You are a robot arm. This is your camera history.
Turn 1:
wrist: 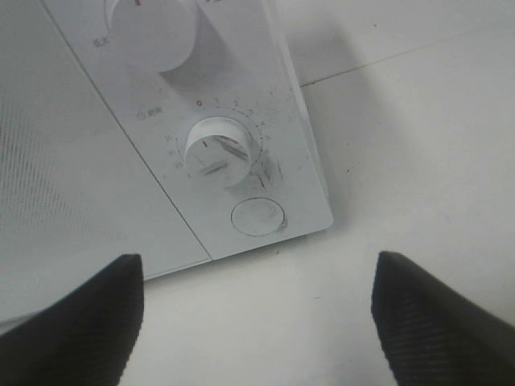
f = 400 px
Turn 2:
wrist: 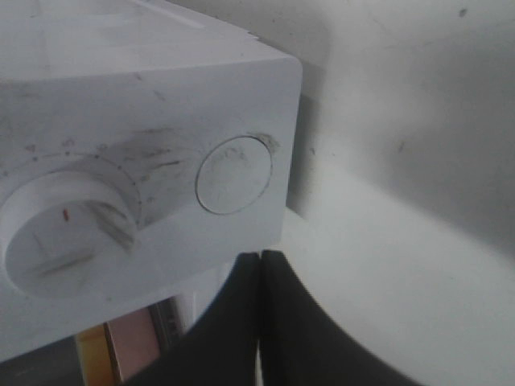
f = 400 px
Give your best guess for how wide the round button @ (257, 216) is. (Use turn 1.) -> Probably around 1.4 inches.
